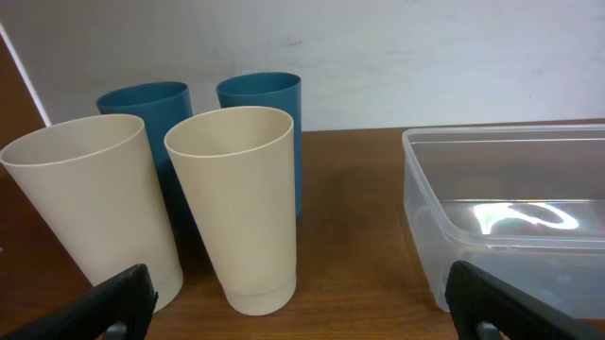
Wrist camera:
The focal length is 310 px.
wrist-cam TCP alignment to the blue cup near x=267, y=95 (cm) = 3.3 to the left, then 0.9 up
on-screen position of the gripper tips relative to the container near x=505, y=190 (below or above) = below
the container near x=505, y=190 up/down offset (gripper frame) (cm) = 11.6 down
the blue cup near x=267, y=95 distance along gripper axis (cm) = 21.5
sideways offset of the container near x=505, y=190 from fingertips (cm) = 25.1 to the right
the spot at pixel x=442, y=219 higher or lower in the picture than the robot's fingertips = higher
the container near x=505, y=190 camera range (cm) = 37.8
